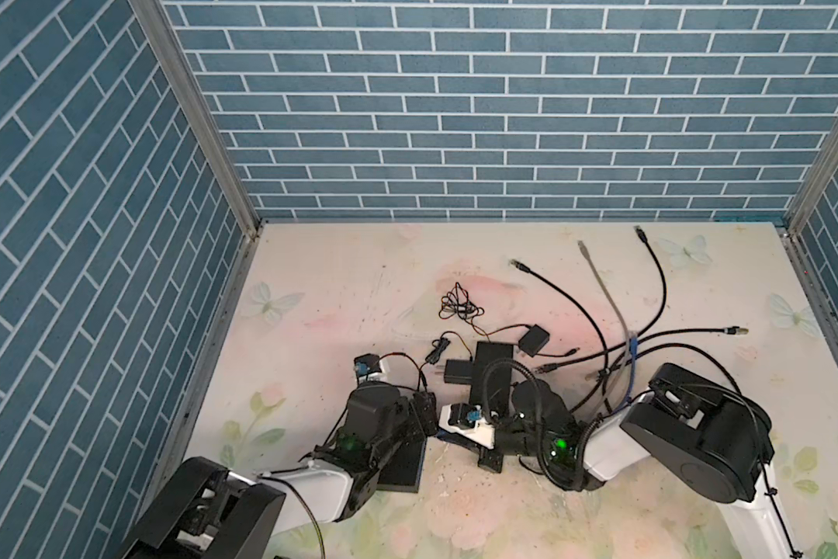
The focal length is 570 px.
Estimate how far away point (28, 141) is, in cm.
68.5
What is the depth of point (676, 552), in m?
0.823
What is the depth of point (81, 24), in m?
0.780
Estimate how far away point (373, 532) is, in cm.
83.6
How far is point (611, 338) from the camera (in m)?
1.055
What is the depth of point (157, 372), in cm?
94.6
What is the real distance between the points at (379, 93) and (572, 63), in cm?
35.2
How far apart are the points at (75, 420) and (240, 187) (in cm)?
56.4
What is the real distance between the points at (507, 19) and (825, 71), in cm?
57.2
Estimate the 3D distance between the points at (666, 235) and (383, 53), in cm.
68.1
